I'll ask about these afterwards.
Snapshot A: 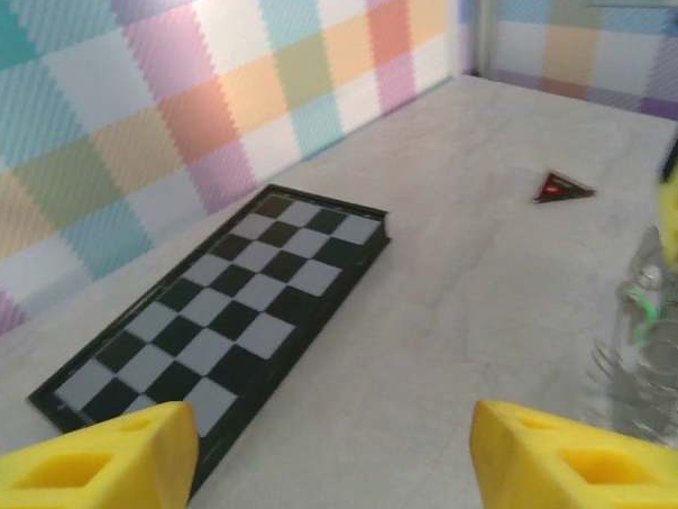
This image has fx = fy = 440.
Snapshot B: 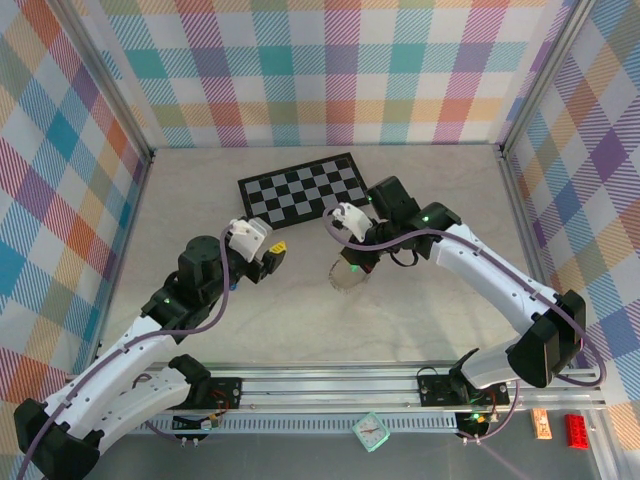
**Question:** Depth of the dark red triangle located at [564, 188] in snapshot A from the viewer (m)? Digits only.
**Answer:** 0.526

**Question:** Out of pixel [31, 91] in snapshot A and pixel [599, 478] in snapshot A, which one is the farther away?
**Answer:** pixel [31, 91] in snapshot A

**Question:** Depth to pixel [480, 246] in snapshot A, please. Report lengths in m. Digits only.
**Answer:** 0.490

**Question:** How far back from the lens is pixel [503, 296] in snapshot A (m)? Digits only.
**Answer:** 0.434

